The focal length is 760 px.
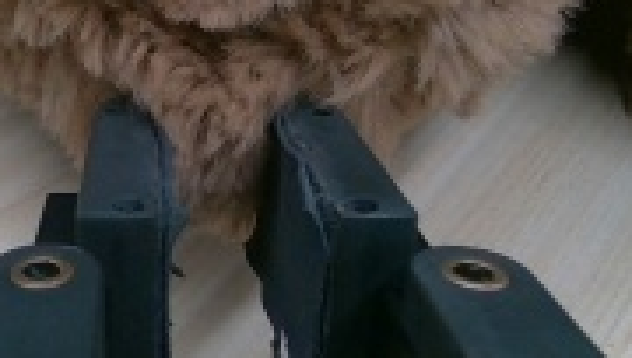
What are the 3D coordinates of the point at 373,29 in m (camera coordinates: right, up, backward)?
(0.006, 0.018, -0.091)

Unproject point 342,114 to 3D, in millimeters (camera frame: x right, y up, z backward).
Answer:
(3, 8, -93)

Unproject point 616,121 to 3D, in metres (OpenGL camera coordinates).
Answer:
(0.068, 0.014, -0.196)

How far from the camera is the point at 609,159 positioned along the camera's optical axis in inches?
7.35

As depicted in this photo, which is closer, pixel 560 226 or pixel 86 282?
pixel 86 282

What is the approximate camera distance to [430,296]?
0.069 m

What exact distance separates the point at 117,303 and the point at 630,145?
150 millimetres

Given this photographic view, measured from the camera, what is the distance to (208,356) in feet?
0.438

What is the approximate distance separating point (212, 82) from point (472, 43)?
0.032 m

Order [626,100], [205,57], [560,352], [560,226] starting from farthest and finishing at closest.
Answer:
[626,100] → [560,226] → [205,57] → [560,352]

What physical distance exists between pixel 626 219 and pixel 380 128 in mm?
90

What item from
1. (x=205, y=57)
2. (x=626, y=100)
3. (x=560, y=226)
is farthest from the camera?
(x=626, y=100)

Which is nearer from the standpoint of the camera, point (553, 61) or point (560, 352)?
point (560, 352)

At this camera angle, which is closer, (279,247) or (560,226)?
(279,247)

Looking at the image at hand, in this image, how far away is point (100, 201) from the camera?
0.072 meters

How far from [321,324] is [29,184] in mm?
93

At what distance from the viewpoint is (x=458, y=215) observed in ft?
0.545

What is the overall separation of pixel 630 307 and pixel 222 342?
0.253 feet

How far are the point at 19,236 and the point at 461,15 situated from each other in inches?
3.65

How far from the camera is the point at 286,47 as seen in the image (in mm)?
89

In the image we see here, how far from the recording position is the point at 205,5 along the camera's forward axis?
8.1 centimetres

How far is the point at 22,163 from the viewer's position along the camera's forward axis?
0.152 meters

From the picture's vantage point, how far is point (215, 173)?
91 mm
